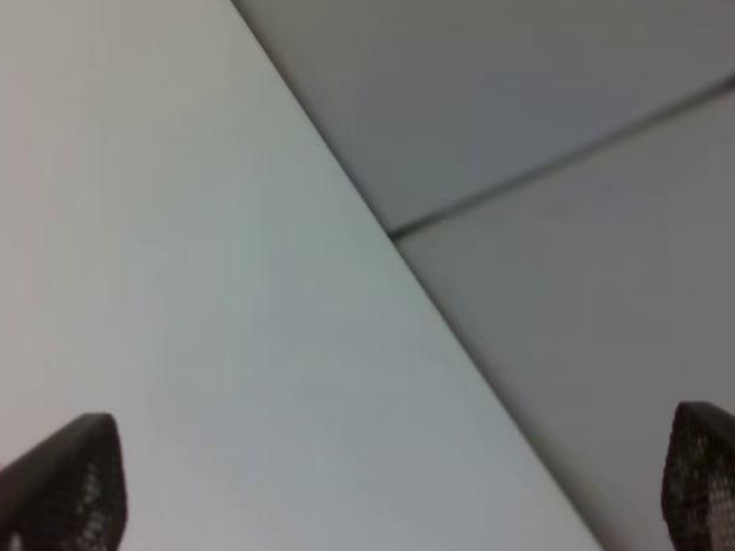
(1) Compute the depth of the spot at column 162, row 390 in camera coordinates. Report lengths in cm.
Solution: 22.1
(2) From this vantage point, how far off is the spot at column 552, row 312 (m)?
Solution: 0.354
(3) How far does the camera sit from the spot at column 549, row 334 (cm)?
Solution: 36.3
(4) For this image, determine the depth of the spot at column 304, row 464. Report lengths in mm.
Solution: 264
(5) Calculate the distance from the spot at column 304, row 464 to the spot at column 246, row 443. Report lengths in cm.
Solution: 3.0
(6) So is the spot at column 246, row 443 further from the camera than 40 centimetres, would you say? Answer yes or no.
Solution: No.
